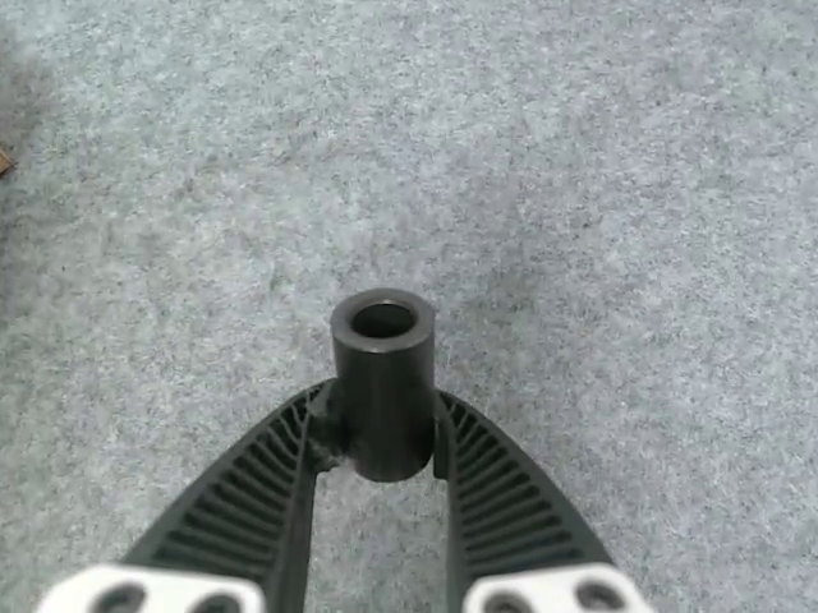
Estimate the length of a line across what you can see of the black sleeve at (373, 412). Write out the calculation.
Real size ≈ 4.2 cm
Opposite edges: (373, 289), (373, 480)
Size in pixels = 480 - 289 = 191 px
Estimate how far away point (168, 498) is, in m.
0.229
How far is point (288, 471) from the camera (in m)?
0.102
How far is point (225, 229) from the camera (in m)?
0.276
